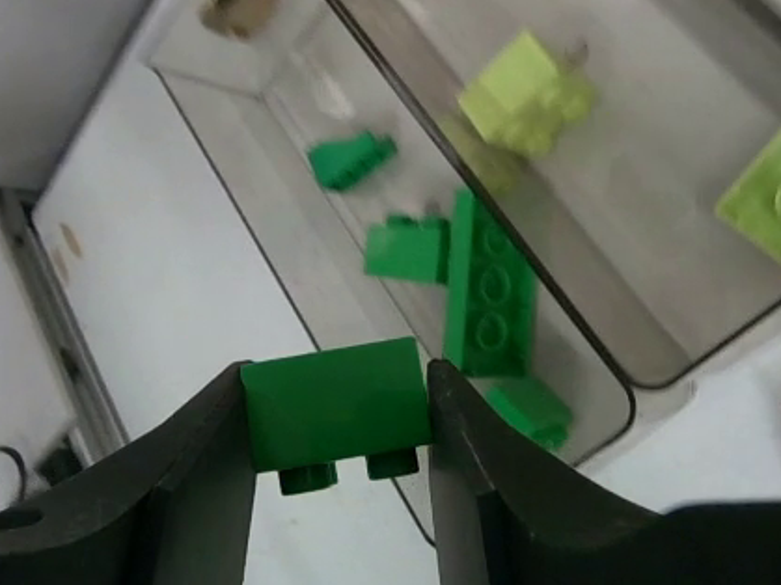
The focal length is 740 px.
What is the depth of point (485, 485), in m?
0.083
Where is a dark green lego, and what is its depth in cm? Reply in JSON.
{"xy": [323, 407], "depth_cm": 12.7}
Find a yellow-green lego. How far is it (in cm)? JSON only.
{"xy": [526, 94], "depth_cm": 22.9}
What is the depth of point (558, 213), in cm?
25.2
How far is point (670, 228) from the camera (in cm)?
23.3
